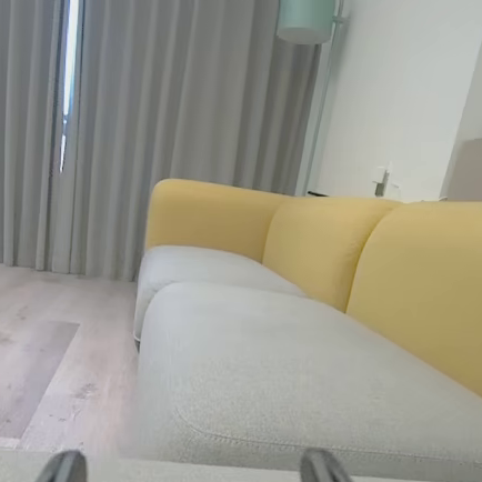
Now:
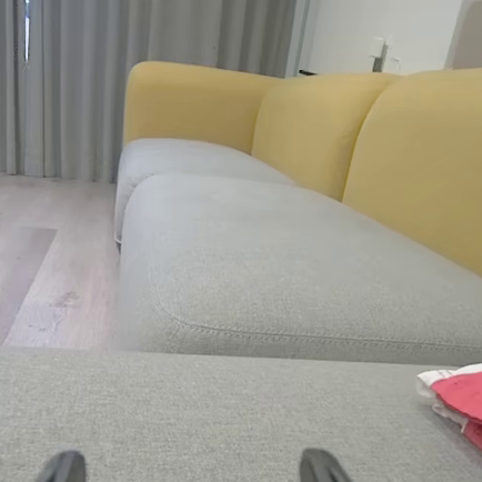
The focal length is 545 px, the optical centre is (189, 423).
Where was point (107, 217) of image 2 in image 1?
[126, 314]
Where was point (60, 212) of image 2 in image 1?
[83, 307]
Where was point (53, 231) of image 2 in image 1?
[76, 325]
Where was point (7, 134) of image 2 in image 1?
[37, 235]
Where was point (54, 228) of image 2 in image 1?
[77, 322]
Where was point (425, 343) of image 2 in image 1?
[421, 457]
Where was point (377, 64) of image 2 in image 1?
[379, 189]
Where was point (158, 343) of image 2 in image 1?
[174, 448]
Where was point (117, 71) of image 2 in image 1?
[142, 183]
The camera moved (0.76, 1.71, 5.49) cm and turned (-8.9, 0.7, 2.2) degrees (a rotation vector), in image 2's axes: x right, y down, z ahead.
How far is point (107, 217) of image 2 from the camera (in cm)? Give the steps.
Match in image 1: (126, 314)
Lens distortion: small
Without the rotation = (126, 314) rotated by (8.9, -0.7, -2.2) degrees = (110, 225)
Parallax in y = 225 - 217 = 8 px, too small to triangulate
Depth by eye ≈ 253.1 cm
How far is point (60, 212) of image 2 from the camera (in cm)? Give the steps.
Match in image 1: (83, 307)
Lens distortion: small
Without the rotation = (83, 307) rotated by (8.9, -0.7, -2.2) degrees = (65, 219)
Parallax in y = 219 - 212 = 7 px, too small to triangulate
Depth by eye ≈ 249.0 cm
